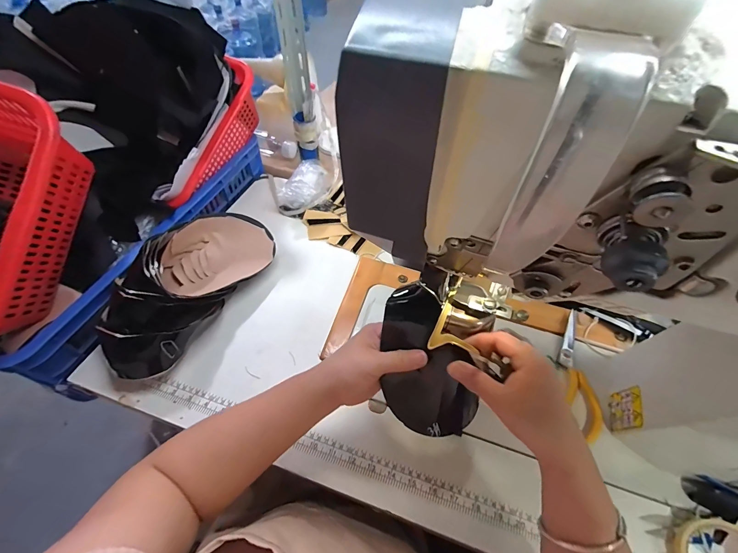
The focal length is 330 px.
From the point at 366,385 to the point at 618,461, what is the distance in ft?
1.159

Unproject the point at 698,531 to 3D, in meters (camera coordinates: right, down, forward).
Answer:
(0.368, 0.284, 0.367)

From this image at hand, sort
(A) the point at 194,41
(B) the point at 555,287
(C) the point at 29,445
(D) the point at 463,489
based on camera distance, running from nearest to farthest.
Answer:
(B) the point at 555,287, (D) the point at 463,489, (A) the point at 194,41, (C) the point at 29,445

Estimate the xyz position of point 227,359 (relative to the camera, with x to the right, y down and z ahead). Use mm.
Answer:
(-206, 122, 481)

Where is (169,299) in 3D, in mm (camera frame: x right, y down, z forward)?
(-275, 32, 454)

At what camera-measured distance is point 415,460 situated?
1.426 feet

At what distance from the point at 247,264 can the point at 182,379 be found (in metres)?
0.198

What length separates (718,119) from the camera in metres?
0.113

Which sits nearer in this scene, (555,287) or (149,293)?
(555,287)

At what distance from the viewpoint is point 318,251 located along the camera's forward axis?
62.3cm

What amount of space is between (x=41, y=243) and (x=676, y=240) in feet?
2.093

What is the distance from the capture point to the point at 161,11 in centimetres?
52.1

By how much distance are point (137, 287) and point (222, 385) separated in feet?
0.582

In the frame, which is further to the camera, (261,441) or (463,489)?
(463,489)

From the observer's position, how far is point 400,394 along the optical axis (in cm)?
37.6

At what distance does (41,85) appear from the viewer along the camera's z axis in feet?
1.762

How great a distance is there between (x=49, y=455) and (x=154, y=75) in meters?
1.157

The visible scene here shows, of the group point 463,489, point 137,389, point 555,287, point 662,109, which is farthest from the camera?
point 137,389

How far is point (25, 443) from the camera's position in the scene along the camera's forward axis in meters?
0.980

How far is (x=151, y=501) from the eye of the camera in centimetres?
28.2

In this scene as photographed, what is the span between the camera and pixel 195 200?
0.609 meters

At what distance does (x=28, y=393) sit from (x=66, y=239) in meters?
0.902

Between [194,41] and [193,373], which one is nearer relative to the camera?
[193,373]
